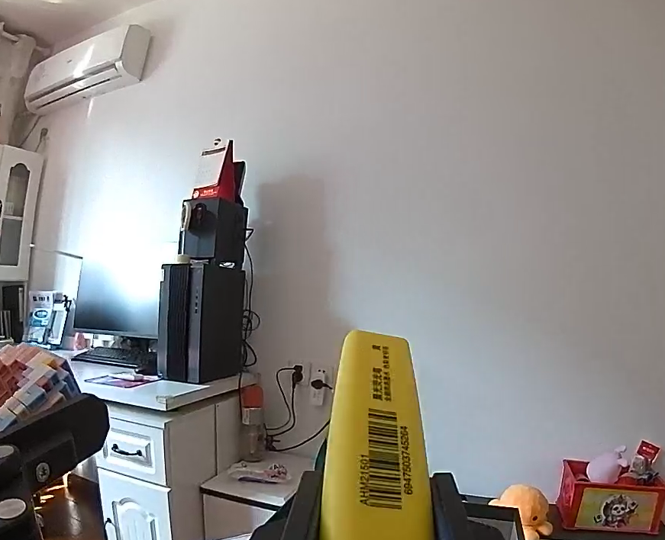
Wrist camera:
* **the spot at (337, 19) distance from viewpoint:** 178 cm
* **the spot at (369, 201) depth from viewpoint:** 163 cm
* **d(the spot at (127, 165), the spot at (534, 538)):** 217 cm
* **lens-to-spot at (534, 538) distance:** 104 cm
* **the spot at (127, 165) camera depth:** 201 cm
